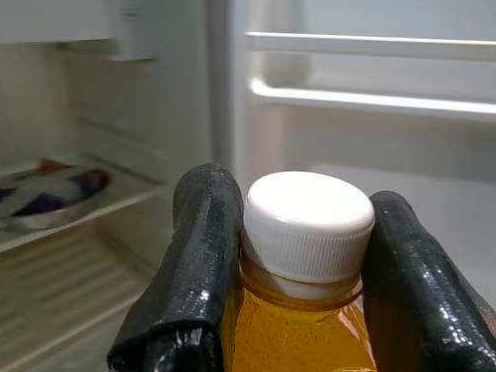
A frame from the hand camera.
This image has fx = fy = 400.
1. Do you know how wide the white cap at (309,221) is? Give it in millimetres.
It measures about 25 mm.
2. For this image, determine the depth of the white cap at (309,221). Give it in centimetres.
About 7.4 cm from the camera.
